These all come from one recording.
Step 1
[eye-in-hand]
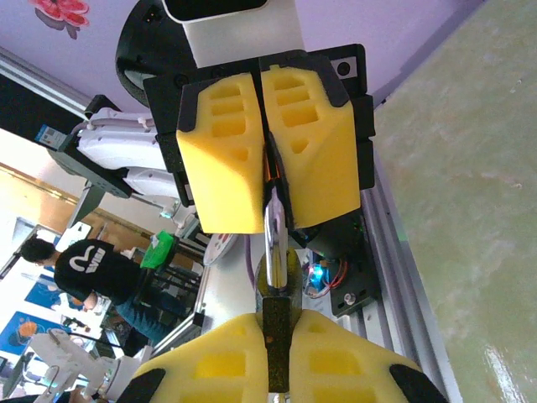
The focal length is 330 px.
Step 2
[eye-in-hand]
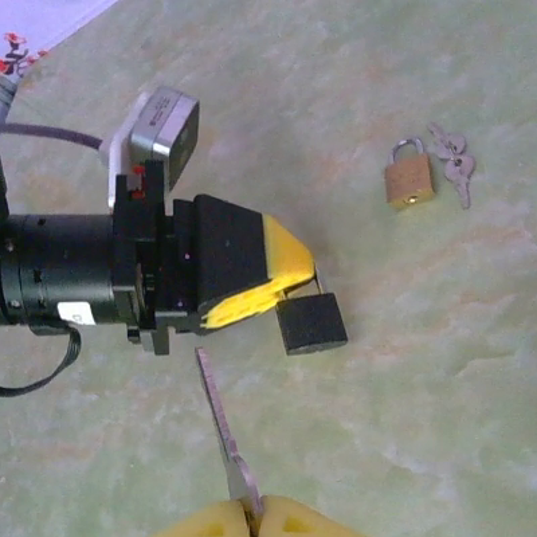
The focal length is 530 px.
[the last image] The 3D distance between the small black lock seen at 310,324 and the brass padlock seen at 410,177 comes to four inches.
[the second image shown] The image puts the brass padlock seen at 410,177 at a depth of eleven inches.
